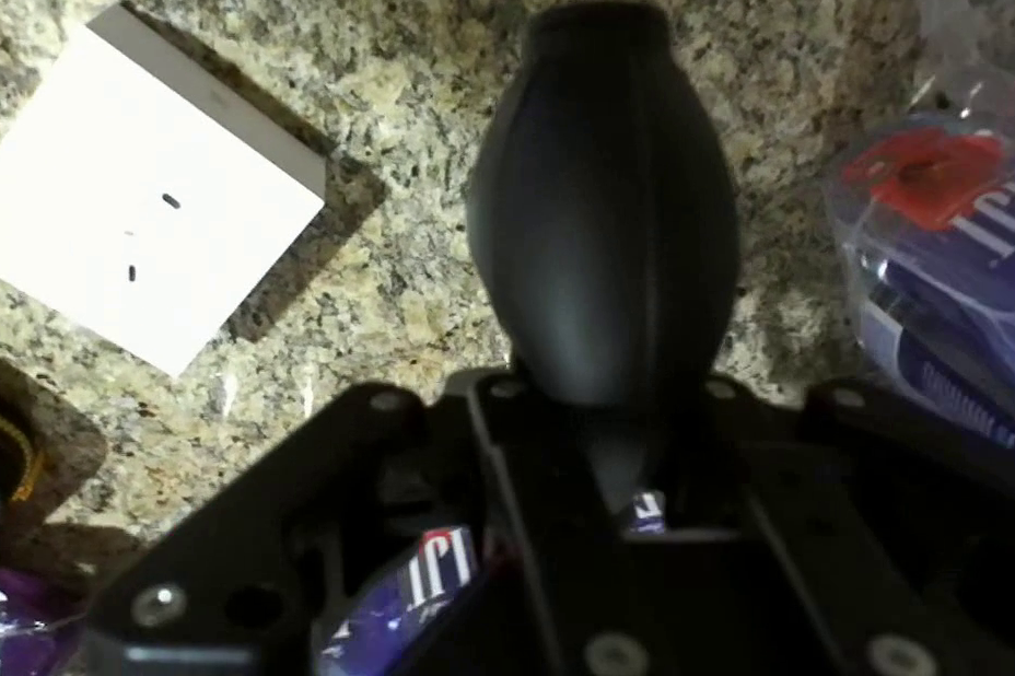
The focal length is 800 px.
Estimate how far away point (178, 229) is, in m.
0.295
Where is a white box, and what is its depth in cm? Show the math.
Position in the image: (135, 195)
Edges: (21, 110), (266, 273)
Size in the image = √((266 - 21)² + (273 - 110)²) = 294 px
True size ≈ 10.0 cm
Depth = focal length · true size / size in the image = 800 · 10.0 / 294 = 27.2 cm
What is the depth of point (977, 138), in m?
0.314
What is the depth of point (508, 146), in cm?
12.7
